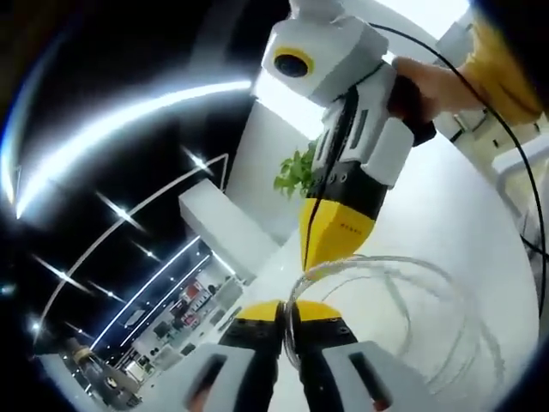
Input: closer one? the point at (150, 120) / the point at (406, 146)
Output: the point at (406, 146)
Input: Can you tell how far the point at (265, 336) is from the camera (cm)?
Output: 7 cm
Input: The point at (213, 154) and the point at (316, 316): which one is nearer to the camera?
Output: the point at (316, 316)
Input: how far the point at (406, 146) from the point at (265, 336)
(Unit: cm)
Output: 11 cm
